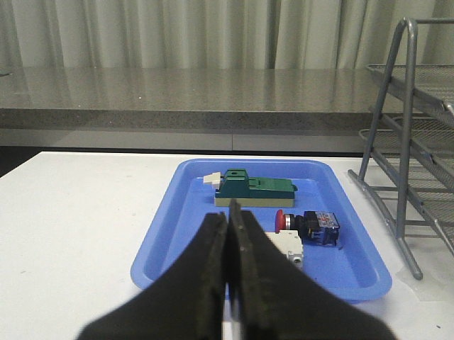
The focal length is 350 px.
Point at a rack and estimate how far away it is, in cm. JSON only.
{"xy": [413, 150], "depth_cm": 41.2}
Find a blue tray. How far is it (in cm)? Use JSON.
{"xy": [350, 269], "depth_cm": 39.3}
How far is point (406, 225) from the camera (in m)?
0.470
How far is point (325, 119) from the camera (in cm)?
69.0
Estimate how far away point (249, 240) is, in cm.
9.1
